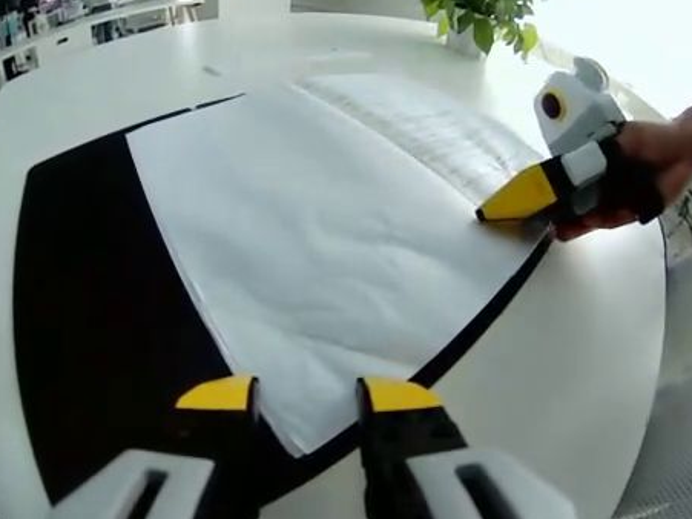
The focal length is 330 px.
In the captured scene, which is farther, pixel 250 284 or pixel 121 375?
pixel 250 284

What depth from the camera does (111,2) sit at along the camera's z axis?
2216 mm

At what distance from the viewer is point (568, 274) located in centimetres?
20.1

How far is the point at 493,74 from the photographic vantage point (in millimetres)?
599

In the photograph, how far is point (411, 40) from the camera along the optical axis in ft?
2.339

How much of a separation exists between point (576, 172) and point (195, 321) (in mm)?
235

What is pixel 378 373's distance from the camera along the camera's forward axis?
136 millimetres

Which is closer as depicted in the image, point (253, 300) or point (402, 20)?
point (253, 300)

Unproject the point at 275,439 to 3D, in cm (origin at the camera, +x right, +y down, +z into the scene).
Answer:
(-2.6, 7.2, 11.2)

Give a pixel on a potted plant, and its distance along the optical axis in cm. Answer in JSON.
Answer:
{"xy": [481, 0], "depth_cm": 57.1}

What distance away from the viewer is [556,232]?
0.686 feet

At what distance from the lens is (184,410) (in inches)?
3.19

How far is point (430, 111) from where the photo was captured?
327mm

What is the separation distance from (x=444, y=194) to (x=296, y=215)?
0.106 metres

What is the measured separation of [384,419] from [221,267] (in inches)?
4.50

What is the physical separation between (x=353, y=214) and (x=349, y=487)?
14.9cm

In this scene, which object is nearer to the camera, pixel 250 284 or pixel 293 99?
pixel 250 284

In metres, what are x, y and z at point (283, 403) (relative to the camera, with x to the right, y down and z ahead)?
(-0.024, 0.059, 0.122)
